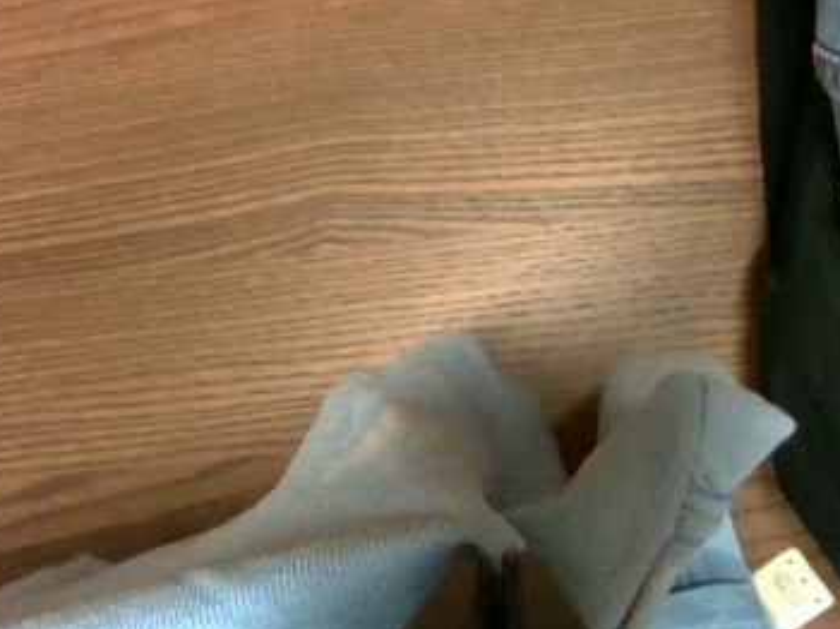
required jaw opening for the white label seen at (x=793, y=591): 2.3 cm
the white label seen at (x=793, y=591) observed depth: 29.4 cm
